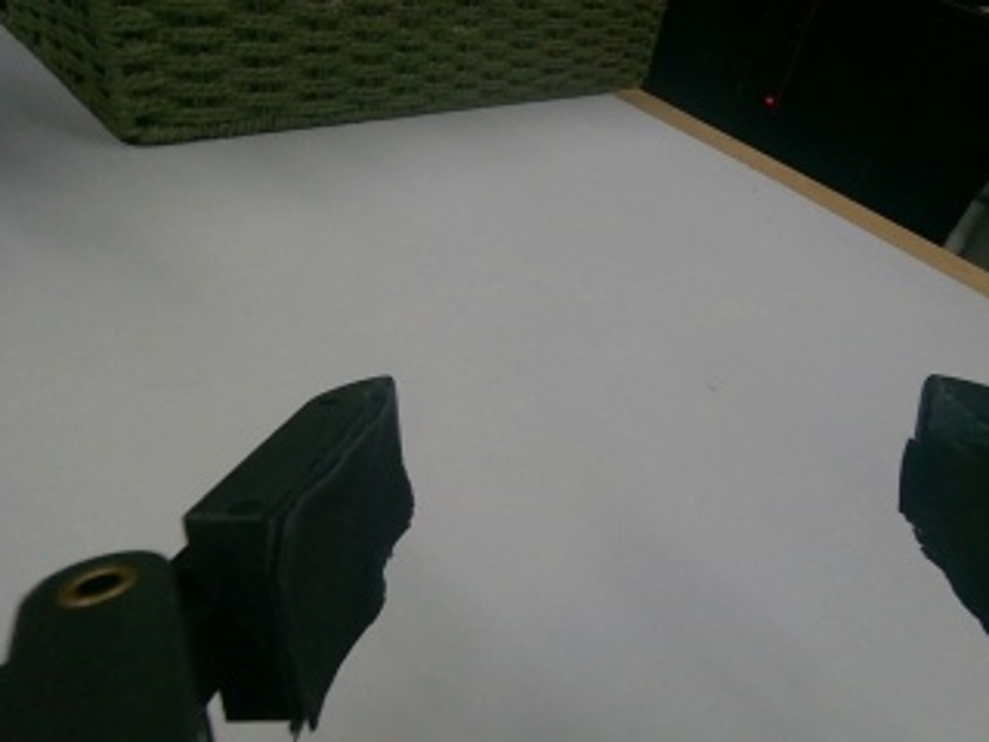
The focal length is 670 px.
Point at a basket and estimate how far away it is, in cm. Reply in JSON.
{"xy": [183, 69], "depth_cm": 29.8}
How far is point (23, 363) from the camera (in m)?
0.20
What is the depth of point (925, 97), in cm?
147.3
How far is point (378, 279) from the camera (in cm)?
26.9
